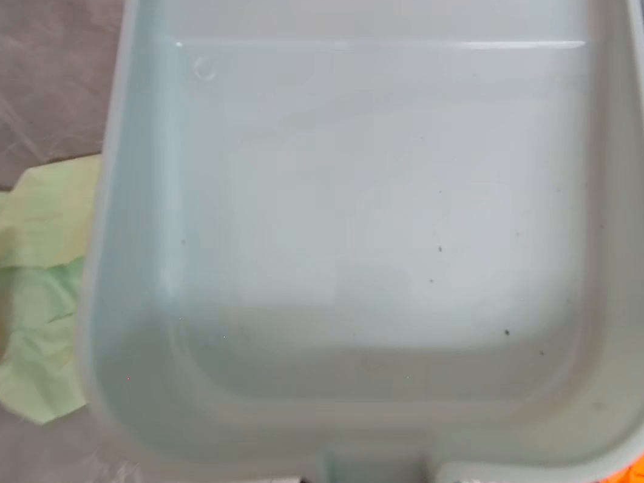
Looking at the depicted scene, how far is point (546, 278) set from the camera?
9.5cm

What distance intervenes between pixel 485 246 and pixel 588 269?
0.084 feet

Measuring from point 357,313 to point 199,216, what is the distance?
0.046 m

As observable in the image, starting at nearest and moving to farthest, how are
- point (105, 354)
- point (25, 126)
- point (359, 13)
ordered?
point (105, 354), point (359, 13), point (25, 126)

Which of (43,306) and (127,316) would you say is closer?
(127,316)

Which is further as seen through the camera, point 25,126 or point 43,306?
point 25,126

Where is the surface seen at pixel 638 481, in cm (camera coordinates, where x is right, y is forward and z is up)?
(16.3, 19.0, -11.6)

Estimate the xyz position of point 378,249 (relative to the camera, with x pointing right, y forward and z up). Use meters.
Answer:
(0.015, 0.103, -0.002)

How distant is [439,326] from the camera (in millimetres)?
98

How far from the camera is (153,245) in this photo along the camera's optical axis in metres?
0.106

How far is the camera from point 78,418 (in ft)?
0.707

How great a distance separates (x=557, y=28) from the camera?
10.0 centimetres

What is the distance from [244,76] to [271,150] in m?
0.021

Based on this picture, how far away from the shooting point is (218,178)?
11.1 centimetres

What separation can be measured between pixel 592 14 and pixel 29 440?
0.903 feet

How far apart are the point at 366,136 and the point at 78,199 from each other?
0.569 ft

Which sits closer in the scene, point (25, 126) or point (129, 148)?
point (129, 148)

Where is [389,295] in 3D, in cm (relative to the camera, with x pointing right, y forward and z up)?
(1.7, 10.1, -1.3)

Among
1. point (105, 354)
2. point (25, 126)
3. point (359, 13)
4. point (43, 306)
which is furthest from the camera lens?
point (25, 126)

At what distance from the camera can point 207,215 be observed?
4.33 inches

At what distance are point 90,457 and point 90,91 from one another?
178 mm

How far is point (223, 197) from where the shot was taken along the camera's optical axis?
0.362 ft

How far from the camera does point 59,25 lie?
25.4cm
